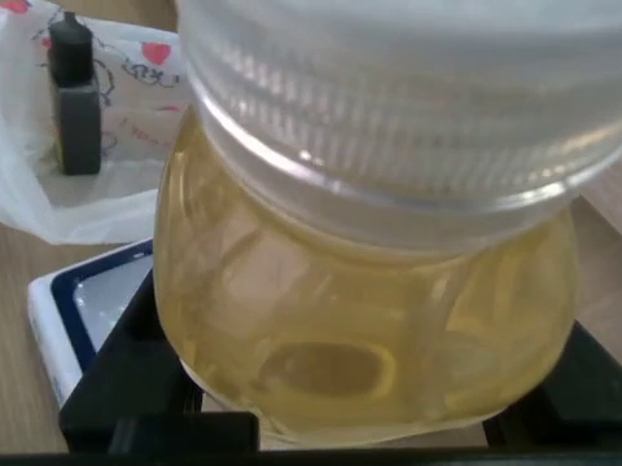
In this image, the depth of the scanner at <88, 317> is roughly 27.2 cm.
In this image, the depth of the point at <84, 350> is roughly 25.8 cm.
In this image, the depth of the point at <52, 218> is roughly 29.7 cm.
In this image, the depth of the point at <165, 70> is roughly 39.0 cm.
In this image, the depth of the point at <77, 77> is roughly 32.9 cm.
